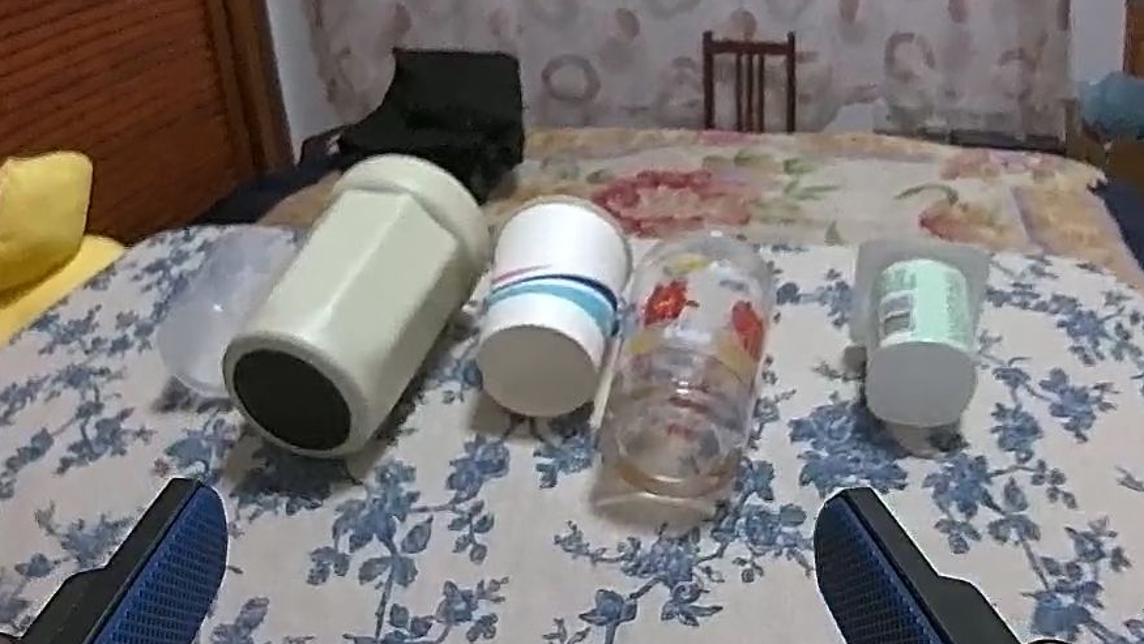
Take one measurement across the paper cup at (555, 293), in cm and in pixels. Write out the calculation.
Real size ≈ 10.3 cm
Edges: (528, 416), (576, 199)
Size in pixels = √((576 - 528)² + (416 - 199)²) = 222 px
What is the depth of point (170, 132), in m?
1.231
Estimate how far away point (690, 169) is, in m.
1.335
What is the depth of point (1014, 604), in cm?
21.3
